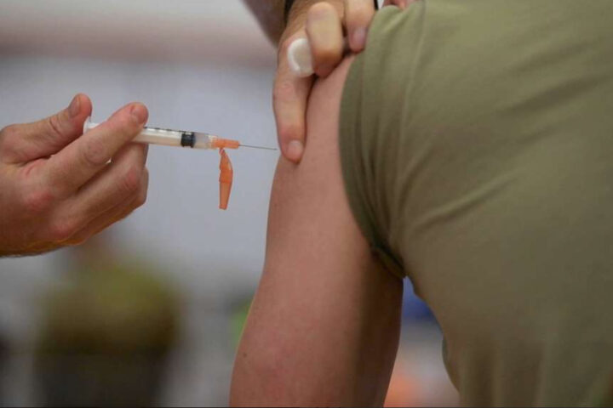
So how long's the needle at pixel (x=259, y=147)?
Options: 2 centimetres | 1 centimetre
2 centimetres
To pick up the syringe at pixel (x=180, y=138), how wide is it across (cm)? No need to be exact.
1 centimetre
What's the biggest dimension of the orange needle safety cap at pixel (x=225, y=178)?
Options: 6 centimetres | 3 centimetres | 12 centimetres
3 centimetres
